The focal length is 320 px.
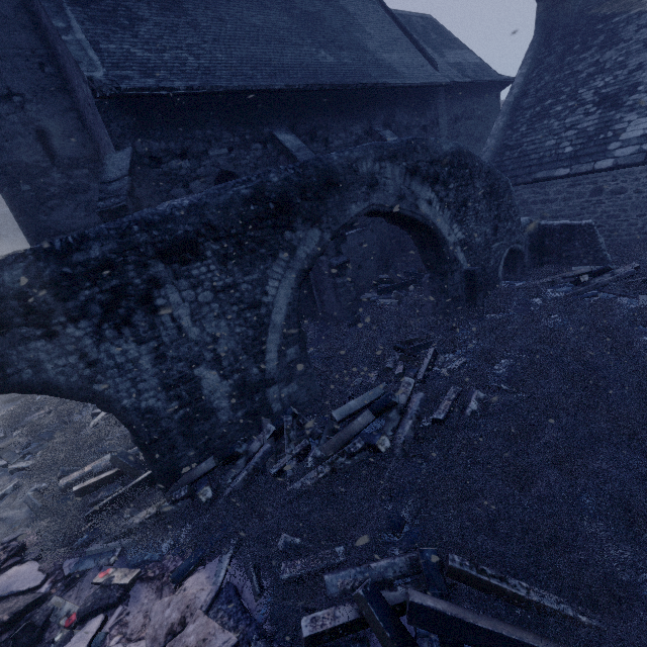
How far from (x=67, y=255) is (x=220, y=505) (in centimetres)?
401

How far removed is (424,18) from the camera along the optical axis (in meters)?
17.7

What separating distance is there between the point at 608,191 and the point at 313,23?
38.4 feet

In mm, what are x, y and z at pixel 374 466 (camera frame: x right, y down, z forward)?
(779, 2183, 4938)

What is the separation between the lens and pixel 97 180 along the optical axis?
9.12 meters

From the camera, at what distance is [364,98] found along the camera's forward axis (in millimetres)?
11453

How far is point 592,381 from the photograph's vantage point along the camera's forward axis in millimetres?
5348

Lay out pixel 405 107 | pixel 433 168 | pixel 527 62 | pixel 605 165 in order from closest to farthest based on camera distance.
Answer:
pixel 433 168 → pixel 605 165 → pixel 405 107 → pixel 527 62

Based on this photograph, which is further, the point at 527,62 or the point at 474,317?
the point at 527,62

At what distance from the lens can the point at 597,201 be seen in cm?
1099

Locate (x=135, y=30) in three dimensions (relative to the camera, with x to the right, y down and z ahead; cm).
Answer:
(-469, -732, 809)

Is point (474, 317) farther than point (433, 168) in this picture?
Yes

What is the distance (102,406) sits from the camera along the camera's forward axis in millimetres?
4582

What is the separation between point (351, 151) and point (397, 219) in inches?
80.5

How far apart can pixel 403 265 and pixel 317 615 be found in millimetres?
11893

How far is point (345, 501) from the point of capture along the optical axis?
4355 millimetres

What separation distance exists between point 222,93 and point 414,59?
384 inches

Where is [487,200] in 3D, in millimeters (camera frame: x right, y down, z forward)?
(4435, -3316, 8734)

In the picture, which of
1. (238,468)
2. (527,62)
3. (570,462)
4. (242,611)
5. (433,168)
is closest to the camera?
(242,611)

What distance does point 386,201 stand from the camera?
268 inches

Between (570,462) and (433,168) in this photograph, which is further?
(433,168)

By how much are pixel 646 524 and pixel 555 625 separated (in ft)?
5.59

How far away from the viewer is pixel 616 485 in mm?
4082
